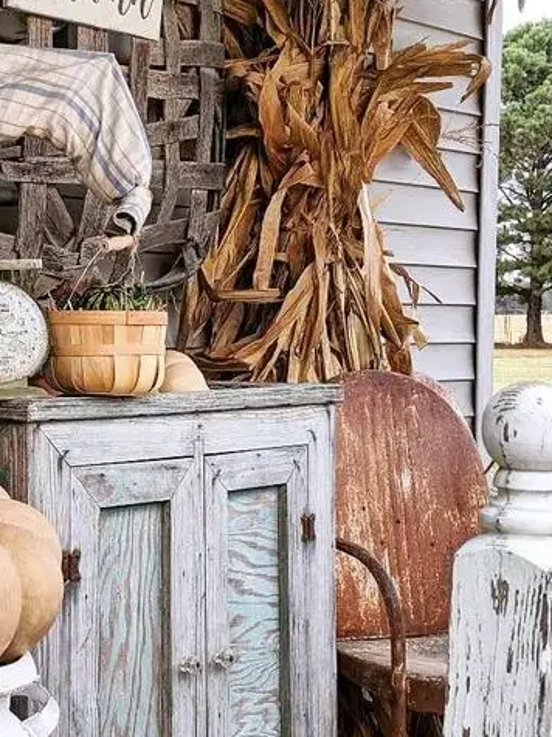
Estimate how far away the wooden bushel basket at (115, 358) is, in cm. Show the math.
Endpoints: (49, 352), (166, 352)
Physical span ≈ 21.5 cm
Span in pixels = 166 − 49 = 117 px
Focal length ≈ 1380 px
Depth = focal length × physical span ÷ span in pixels = 1380 × 21.5 ÷ 117 = 253.6 cm
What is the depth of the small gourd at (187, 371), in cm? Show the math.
Endpoints: (160, 388), (209, 388)
Physical span ≈ 10.0 cm
Span in pixels = 209 − 160 = 49 px
Depth = focal length × physical span ÷ span in pixels = 1380 × 10.0 ÷ 49 = 281.6 cm
